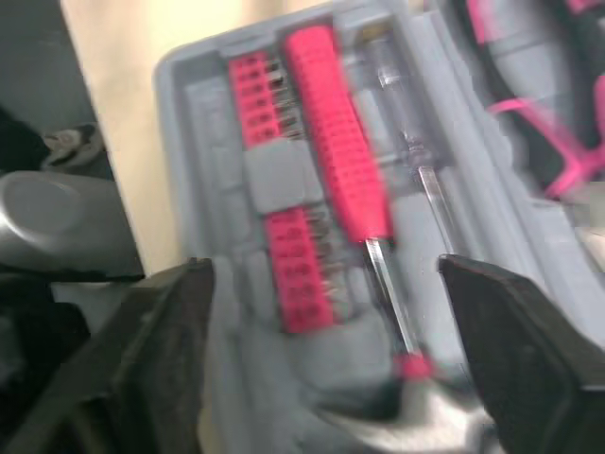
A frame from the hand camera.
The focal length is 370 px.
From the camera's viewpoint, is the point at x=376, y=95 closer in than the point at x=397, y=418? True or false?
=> False.
